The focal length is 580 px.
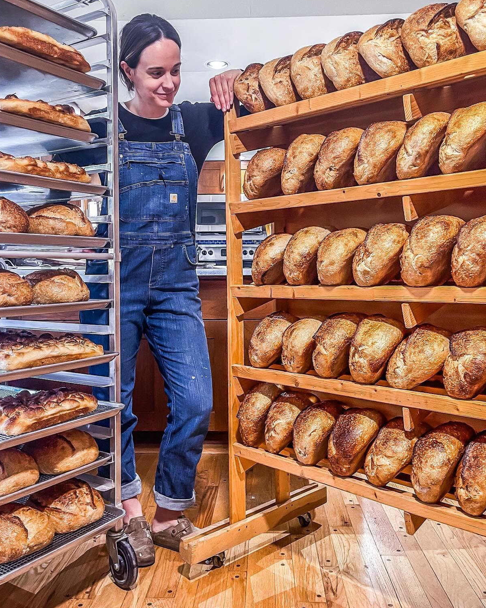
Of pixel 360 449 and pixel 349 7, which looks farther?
pixel 349 7

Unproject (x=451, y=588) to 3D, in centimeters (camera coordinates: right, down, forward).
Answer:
(63, 86, 178)

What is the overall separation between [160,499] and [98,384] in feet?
1.94

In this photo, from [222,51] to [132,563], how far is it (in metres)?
3.58

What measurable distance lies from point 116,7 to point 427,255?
2.90m

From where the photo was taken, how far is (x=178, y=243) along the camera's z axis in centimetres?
209

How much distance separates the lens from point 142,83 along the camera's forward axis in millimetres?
2055

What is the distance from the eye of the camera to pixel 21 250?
5.15 ft

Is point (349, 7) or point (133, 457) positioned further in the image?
point (349, 7)

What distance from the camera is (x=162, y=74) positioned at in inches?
80.2

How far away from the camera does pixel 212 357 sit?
316 centimetres

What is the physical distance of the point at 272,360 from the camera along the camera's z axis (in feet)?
6.33

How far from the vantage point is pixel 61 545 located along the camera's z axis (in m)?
1.60

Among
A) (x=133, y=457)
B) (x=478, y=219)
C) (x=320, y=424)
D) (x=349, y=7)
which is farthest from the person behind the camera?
(x=349, y=7)

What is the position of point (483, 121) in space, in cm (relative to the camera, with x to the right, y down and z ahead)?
(57, -43, 139)

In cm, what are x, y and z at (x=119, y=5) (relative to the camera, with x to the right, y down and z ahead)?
(-75, -181, 351)

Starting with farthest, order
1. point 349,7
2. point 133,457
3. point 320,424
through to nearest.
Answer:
point 349,7 → point 133,457 → point 320,424

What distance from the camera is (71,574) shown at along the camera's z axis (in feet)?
6.24

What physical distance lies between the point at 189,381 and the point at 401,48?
125cm

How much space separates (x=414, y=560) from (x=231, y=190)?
1381mm

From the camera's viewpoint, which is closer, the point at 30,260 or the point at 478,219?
the point at 478,219

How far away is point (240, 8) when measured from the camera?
3.54 meters

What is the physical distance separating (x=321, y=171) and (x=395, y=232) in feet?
0.97
